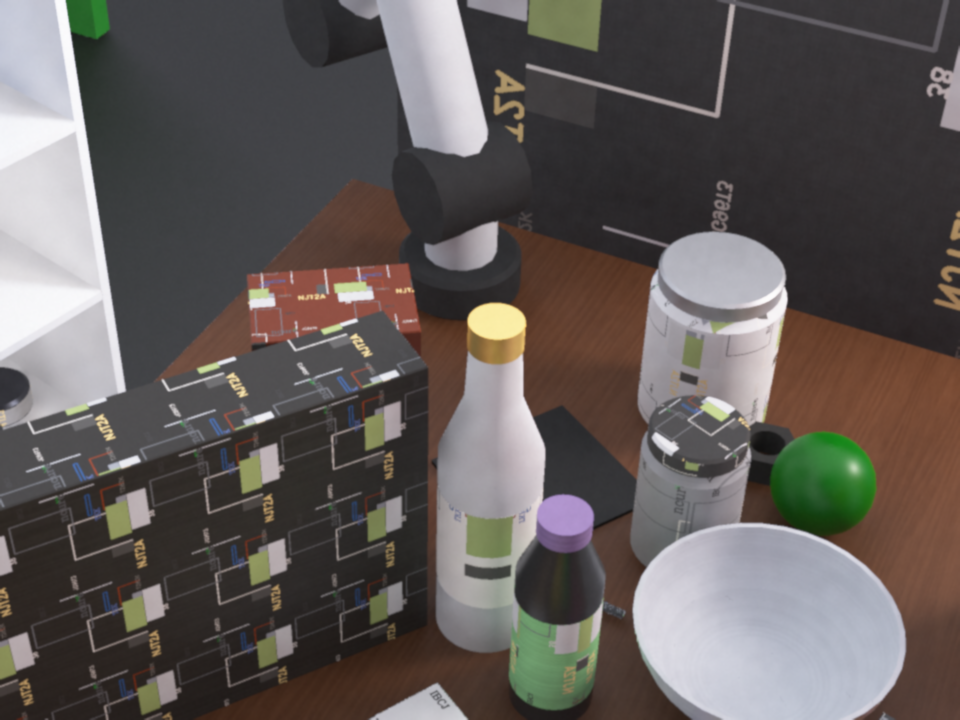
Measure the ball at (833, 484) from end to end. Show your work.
Actual span: about 6.5 cm
Edges: (770, 484), (875, 484)
Span in the image = 875 - 770 = 105 px
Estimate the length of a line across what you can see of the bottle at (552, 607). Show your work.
Actual span: about 4.8 cm
Edges: (513, 605), (601, 611)
Span in the image = sqrt((601 - 513)^2 + (611 - 605)^2) = 88 px
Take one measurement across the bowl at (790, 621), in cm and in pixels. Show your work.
Actual span: about 15.2 cm
Edges: (634, 621), (901, 621)
Span in the image = 901 - 634 = 267 px
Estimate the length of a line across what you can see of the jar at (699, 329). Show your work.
Actual span: about 8.7 cm
Edges: (646, 323), (779, 339)
Span in the image = sqrt((779 - 646)^2 + (339 - 323)^2) = 134 px
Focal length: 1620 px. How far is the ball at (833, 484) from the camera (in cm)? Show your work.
Distance from the camera = focal length * actual span / span in the image = 1620 * 6.5 / 105 = 100.3 cm
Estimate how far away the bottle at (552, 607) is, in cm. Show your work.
Distance from the camera = focal length * actual span / span in the image = 1620 * 4.8 / 88 = 88.4 cm
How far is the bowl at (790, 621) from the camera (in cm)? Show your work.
Distance from the camera = focal length * actual span / span in the image = 1620 * 15.2 / 267 = 92.2 cm
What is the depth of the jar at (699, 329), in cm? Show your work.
Distance from the camera = focal length * actual span / span in the image = 1620 * 8.7 / 134 = 105.2 cm
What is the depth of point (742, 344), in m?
1.04
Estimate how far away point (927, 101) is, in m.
1.20
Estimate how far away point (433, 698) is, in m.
0.91
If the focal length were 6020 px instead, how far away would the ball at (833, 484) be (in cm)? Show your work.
Distance from the camera = focal length * actual span / span in the image = 6020 * 6.5 / 105 = 372.7 cm
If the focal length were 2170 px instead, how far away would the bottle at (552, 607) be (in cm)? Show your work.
Distance from the camera = focal length * actual span / span in the image = 2170 * 4.8 / 88 = 118.4 cm
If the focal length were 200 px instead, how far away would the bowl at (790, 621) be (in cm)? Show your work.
Distance from the camera = focal length * actual span / span in the image = 200 * 15.2 / 267 = 11.4 cm
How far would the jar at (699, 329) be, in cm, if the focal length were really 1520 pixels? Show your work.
Distance from the camera = focal length * actual span / span in the image = 1520 * 8.7 / 134 = 98.7 cm
